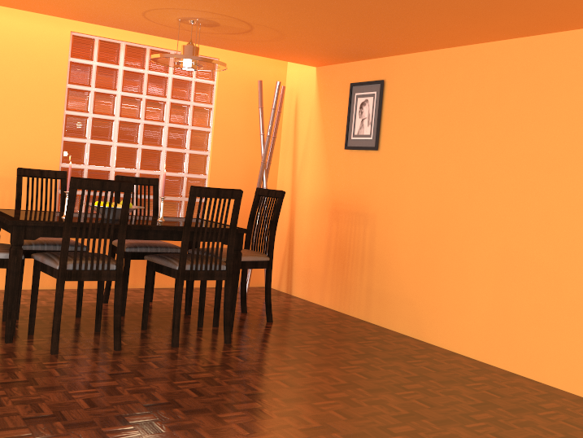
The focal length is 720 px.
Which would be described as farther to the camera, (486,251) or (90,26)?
(90,26)

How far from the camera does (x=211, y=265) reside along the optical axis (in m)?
3.72

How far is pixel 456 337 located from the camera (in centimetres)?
398

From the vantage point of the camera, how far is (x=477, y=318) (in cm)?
385

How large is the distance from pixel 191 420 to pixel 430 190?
2172 millimetres

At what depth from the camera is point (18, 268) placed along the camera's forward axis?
3.43m

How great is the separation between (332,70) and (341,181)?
2.71 feet

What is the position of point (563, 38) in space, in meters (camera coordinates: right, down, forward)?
(1.33, -0.88, 3.44)

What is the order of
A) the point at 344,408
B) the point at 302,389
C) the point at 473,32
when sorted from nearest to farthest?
the point at 344,408 → the point at 302,389 → the point at 473,32

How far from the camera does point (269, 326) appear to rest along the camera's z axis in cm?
430

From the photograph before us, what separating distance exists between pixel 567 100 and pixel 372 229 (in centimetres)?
162

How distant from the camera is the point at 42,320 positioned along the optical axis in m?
3.98

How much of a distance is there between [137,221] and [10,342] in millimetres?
886

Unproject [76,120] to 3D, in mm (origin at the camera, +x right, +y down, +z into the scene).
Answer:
(-1444, -660, 4901)

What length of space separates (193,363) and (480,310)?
1.55m

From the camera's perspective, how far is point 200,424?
2566 millimetres

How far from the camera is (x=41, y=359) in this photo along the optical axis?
3226 millimetres

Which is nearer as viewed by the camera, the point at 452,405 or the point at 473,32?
the point at 452,405

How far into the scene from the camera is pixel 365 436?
8.41 feet

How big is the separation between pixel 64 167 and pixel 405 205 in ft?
7.48

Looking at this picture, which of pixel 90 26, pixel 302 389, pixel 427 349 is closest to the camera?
pixel 302 389

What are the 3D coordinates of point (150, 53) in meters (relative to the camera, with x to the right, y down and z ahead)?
(-0.99, -1.17, 5.11)

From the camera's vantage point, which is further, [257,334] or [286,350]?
[257,334]
